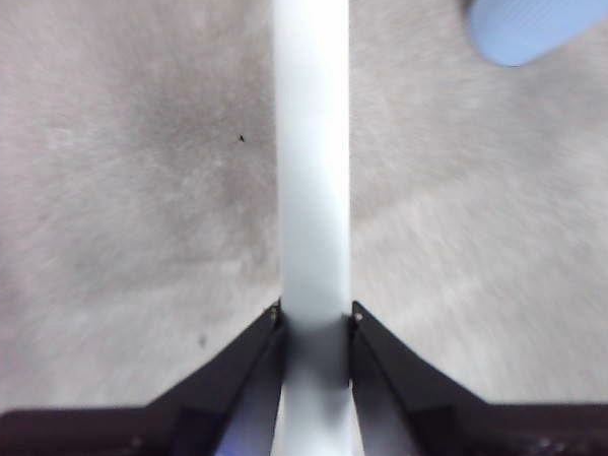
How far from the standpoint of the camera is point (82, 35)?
0.279 m

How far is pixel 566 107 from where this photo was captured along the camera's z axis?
0.312 meters

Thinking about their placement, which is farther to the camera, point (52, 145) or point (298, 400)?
point (52, 145)

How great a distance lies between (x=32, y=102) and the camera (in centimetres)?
26.9

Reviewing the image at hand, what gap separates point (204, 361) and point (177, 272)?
0.167 feet

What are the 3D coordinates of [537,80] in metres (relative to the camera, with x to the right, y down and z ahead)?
(0.160, -0.101, 0.312)

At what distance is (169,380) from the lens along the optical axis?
25.1 centimetres

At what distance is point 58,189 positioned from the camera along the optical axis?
0.859 ft

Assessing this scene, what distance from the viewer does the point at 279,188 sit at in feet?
0.373

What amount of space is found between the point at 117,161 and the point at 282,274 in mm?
191

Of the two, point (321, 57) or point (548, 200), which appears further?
point (548, 200)

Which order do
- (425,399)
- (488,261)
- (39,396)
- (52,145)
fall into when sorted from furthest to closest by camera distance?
(488,261)
(52,145)
(39,396)
(425,399)

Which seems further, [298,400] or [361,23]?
[361,23]

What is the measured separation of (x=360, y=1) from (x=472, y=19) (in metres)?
0.075

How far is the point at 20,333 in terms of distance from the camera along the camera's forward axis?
0.808 feet

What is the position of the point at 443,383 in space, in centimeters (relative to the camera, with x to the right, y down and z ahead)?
(2.6, 2.9, 8.6)

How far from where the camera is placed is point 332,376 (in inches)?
4.52

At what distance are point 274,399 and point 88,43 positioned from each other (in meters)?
0.254

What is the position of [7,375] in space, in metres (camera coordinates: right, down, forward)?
(-0.152, 0.076, 0.242)

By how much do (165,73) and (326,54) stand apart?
0.202 m

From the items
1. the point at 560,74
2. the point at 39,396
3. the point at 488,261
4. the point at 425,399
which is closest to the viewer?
the point at 425,399

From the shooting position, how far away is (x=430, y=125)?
29.7 cm

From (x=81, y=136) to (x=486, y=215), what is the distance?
249 mm
